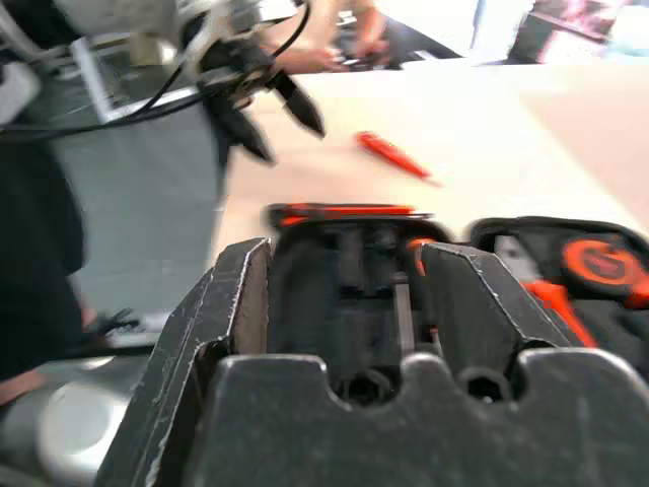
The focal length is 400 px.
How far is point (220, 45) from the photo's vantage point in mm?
297

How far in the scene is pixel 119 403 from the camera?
0.415m

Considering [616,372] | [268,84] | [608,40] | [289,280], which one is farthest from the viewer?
[608,40]

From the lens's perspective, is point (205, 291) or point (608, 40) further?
point (608, 40)

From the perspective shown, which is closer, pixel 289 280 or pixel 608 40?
pixel 289 280

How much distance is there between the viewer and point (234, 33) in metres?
0.295

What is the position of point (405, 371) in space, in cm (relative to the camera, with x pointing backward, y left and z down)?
(-6.3, -1.3, 2.0)

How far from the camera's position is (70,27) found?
1.099ft

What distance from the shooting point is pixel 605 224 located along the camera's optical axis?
0.310 meters

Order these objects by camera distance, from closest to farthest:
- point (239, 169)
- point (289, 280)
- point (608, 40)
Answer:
1. point (289, 280)
2. point (239, 169)
3. point (608, 40)

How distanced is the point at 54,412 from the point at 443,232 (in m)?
0.390

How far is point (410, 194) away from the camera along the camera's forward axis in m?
0.400

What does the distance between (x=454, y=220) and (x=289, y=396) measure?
1.094 feet

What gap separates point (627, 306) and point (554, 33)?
947mm

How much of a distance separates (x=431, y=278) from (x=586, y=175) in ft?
1.322

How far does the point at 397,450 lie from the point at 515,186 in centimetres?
40.6

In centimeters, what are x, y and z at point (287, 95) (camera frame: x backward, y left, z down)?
(-37.5, 3.2, -13.5)

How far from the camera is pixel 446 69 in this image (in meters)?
0.688

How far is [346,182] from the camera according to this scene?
1.374 ft

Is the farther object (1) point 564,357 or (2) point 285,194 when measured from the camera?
(2) point 285,194

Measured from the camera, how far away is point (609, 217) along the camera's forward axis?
1.185 ft

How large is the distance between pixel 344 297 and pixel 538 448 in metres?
0.238

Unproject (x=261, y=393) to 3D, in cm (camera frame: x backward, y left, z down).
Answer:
(-6.1, 0.9, 2.3)
